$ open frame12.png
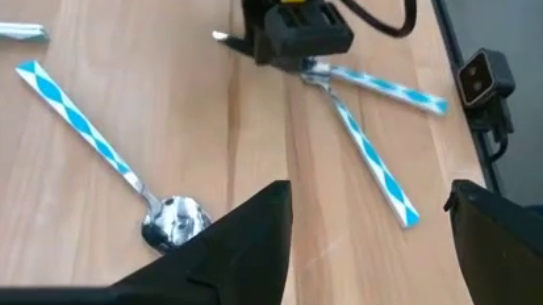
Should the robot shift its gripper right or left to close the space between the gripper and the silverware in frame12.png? left
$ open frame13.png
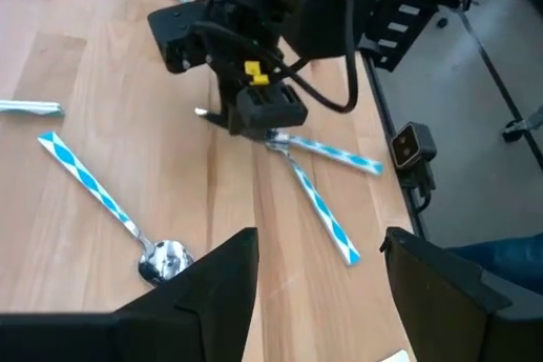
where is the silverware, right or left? left
